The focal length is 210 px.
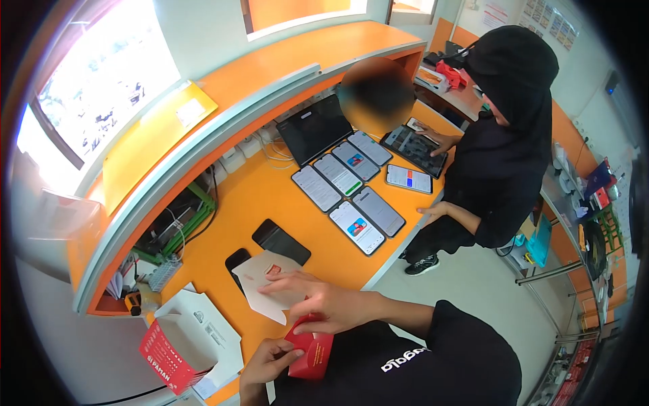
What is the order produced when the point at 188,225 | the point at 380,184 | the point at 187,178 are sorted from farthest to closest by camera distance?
the point at 380,184, the point at 188,225, the point at 187,178

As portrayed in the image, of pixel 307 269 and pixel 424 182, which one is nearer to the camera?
pixel 307 269

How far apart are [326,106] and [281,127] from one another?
0.55 metres

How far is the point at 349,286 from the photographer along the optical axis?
51.2cm

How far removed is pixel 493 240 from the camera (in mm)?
470

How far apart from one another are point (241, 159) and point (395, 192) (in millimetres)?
520

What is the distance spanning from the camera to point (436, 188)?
640 millimetres

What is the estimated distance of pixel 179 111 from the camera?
1.121 ft

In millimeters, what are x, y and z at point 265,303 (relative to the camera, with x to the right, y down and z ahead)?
(-86, 130, 248)

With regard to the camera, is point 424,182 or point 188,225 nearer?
point 188,225

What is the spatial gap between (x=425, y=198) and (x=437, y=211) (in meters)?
0.06

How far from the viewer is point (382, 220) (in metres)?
0.58

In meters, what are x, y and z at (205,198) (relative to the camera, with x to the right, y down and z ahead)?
(-0.354, -0.023, 0.515)

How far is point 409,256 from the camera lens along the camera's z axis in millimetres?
1242

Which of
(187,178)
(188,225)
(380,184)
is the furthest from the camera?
(380,184)

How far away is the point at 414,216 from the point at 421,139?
342mm

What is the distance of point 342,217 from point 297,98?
0.34m

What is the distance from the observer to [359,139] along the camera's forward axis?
71.1cm

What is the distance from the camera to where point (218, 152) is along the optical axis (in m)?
0.34

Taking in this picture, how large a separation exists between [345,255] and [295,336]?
31.1cm

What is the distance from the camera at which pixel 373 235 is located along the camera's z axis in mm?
571

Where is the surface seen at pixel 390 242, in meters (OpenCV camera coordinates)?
(0.174, 0.104, 0.568)
